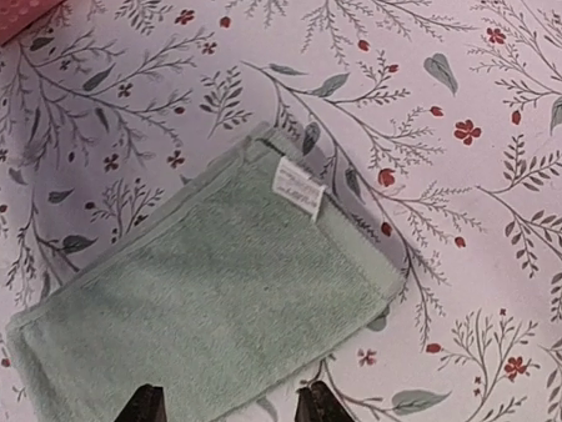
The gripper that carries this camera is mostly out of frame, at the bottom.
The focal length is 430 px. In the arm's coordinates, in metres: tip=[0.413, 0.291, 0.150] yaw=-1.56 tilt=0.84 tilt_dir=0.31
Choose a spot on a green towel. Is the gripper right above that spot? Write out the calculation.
Green towel: pixel (230, 290)
Where the gripper would land: (308, 362)
Gap right in the picture ≈ -0.043 m
Gap up in the picture ≈ 0.042 m
Picture right, in the arm's axes = (cos(yaw), sin(yaw)) = (cos(-1.56), sin(-1.56)) = (0.011, -1.000)
Picture up, in the arm's axes = (-sin(yaw), cos(yaw)) = (1.000, 0.011)
Move = gap right × picture right + gap up × picture up = -0.043 × (0.011, -1.000) + 0.042 × (1.000, 0.011) = (0.042, 0.043) m
Goal = tip + move = (0.413, 0.291) + (0.042, 0.043) = (0.455, 0.334) m
Length of the move = √(0.042² + 0.043²) = 0.060 m
Lined up (within 0.02 m)? 0.060 ≥ 0.02, so no
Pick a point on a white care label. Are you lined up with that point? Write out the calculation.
White care label: pixel (294, 184)
Where the gripper would land: (308, 362)
Gap right in the picture ≈ 0.000 m
Gap up in the picture ≈ 0.095 m
Picture right, in the arm's axes = (cos(yaw), sin(yaw)) = (cos(-1.56), sin(-1.56)) = (0.011, -1.000)
Picture up, in the arm's axes = (-sin(yaw), cos(yaw)) = (1.000, 0.011)
Move = gap right × picture right + gap up × picture up = 0.000 × (0.011, -1.000) + 0.095 × (1.000, 0.011) = (0.095, 0.001) m
Goal = tip + move = (0.413, 0.291) + (0.095, 0.001) = (0.508, 0.292) m
Length of the move = √(0.095² + 0.001²) = 0.095 m
Lined up (within 0.02 m)? 0.095 ≥ 0.02, so no
